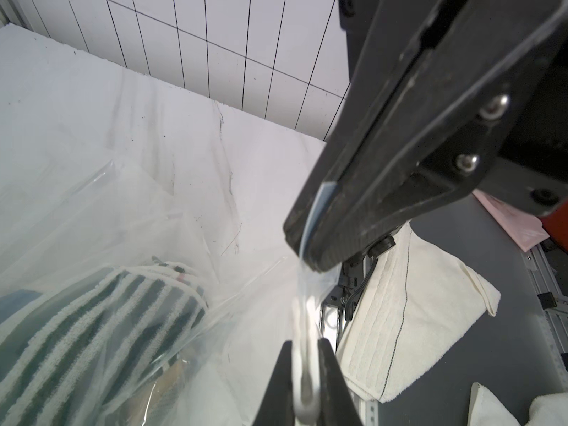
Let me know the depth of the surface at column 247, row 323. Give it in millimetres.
333
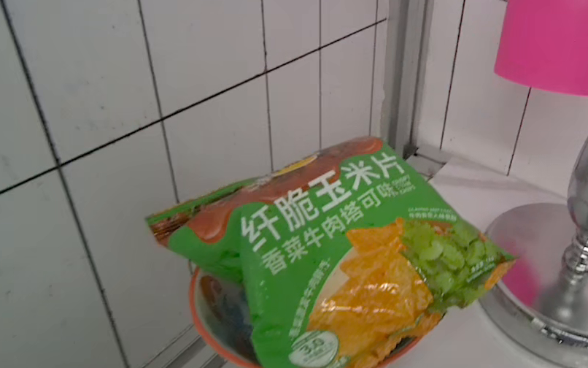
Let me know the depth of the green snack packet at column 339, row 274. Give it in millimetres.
221
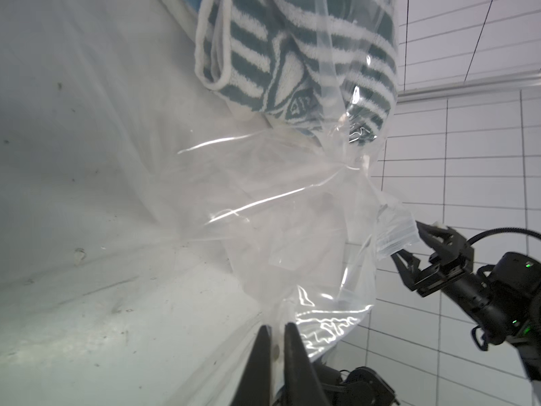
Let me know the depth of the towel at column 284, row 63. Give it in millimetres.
154
